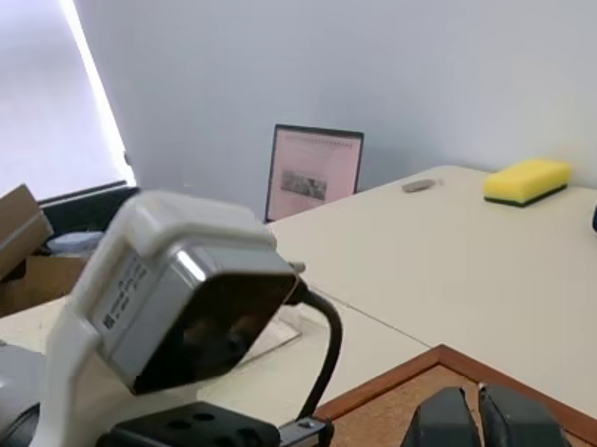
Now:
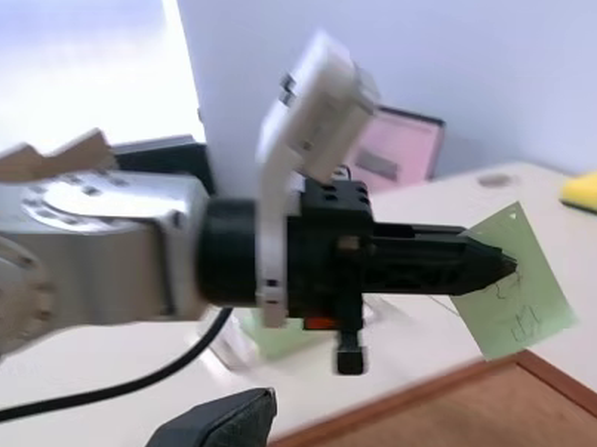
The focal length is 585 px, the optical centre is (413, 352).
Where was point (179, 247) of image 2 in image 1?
moved
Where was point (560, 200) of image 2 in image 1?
[484, 197]
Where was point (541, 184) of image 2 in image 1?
[464, 184]
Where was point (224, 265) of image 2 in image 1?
moved
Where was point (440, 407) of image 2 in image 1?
[361, 420]
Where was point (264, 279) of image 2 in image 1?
moved
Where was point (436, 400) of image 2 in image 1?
[356, 413]
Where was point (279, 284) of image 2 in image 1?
moved
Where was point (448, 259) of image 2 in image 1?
moved
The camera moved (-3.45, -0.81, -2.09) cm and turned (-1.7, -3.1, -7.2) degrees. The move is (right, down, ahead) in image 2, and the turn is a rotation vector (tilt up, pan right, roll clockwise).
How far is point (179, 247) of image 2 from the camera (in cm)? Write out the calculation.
Same point in image 1: it moved, so can't triangulate
Depth by eye: about 23.5 cm
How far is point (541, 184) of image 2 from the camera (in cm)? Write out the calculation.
Same point in image 1: (464, 184)
Lens distortion: small
With the camera's turn undone = (464, 184) rotated by (1.7, 3.1, 7.2) degrees = (519, 174)
Parallax in x = 519 - 541 = -22 px
Pixels from centre = 519 - 413 = 106 px
Depth = (focal length * move right - pixels from centre * move ahead) / parallax = (585 * (-3.45) - 106 * (-2.09)) / (-22) = (-2018.25 - (-221.54)) / (-22) = -1796.71 / (-22) = 81.7 cm
